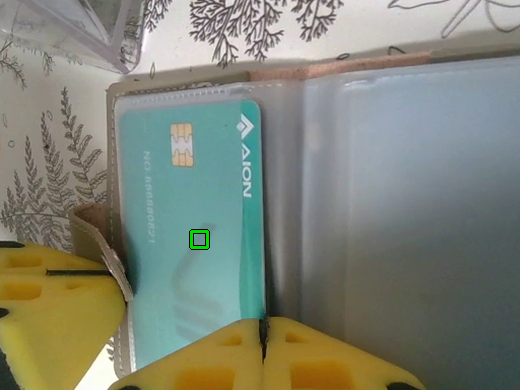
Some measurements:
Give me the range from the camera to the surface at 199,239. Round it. ~4 inches
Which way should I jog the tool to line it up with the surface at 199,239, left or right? left
